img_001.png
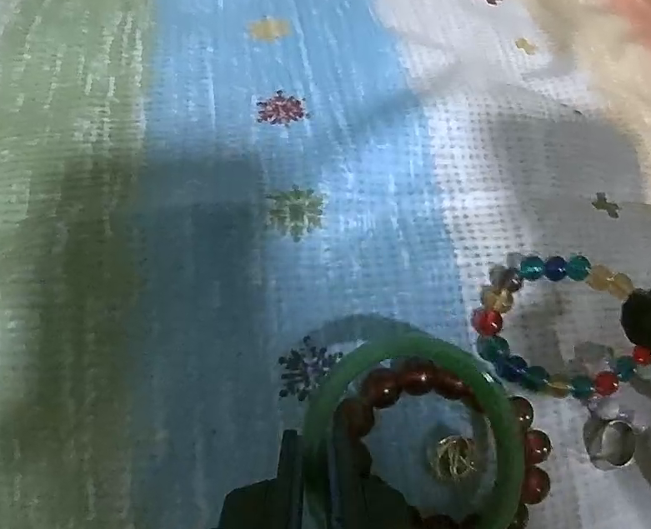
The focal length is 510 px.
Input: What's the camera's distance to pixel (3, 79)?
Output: 20.6 cm
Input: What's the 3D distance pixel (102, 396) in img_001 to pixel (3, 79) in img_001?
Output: 17.1 cm
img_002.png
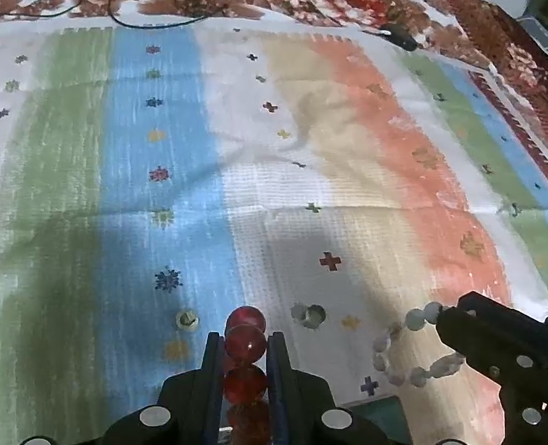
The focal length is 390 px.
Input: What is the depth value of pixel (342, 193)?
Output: 39.8 cm
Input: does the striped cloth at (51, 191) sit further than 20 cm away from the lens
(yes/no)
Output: yes
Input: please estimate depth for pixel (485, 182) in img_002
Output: 50.4 cm
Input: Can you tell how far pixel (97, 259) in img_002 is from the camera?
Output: 29.2 cm
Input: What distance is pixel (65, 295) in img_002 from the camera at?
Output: 26.4 cm
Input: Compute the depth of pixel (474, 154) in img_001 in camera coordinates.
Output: 21.1 cm
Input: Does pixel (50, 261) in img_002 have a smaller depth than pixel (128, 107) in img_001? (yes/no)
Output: no
